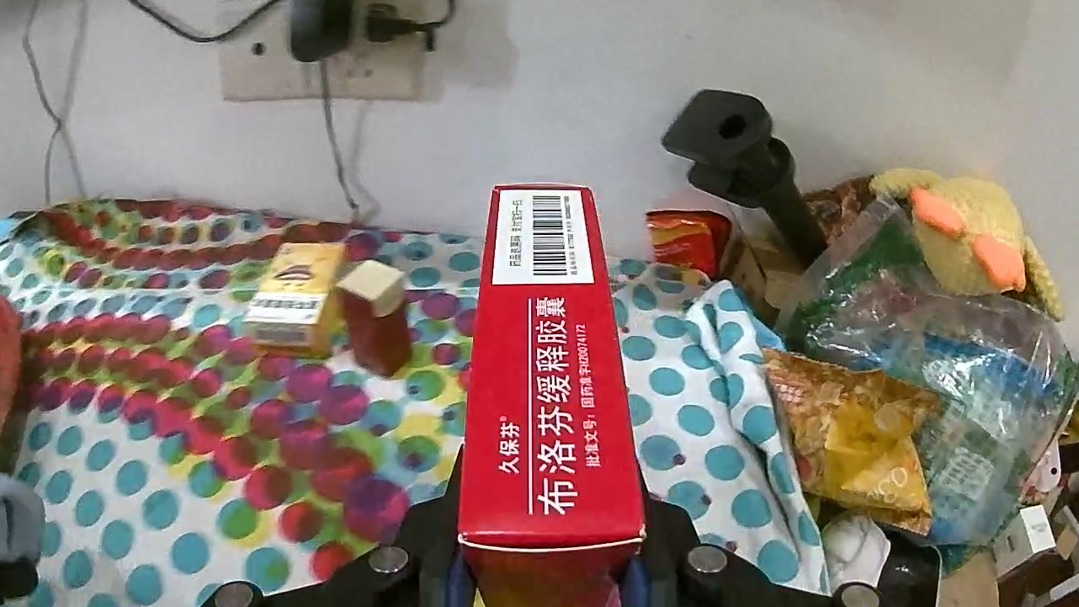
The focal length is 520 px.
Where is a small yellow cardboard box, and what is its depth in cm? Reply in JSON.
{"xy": [292, 313], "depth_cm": 29.1}
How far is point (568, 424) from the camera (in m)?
0.09
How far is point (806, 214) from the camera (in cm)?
33.5
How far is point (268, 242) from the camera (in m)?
0.39
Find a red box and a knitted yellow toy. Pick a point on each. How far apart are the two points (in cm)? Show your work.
Red box: at (549, 503), depth: about 8.0 cm
Knitted yellow toy: at (970, 229), depth: about 24.4 cm
Offset in the image plane: about 28.6 cm
Depth offset = 24.4 - 8.0 = 16.4 cm
Straight-line distance = sqrt(offset in the image plane^2 + depth offset^2) = sqrt(28.6^2 + 16.4^2) = 33.0 cm
